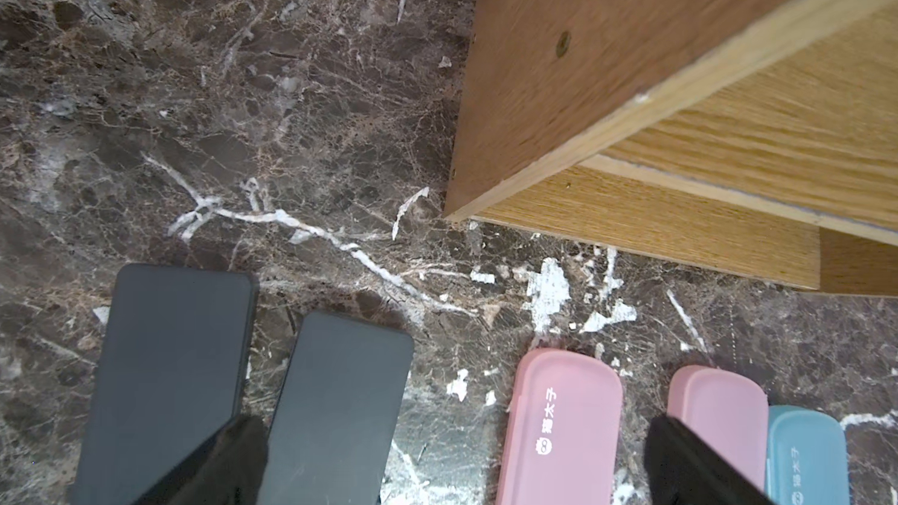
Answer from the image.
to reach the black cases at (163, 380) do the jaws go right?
no
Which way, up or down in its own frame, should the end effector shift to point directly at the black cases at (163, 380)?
down
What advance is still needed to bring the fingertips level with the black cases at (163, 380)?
0.089 metres
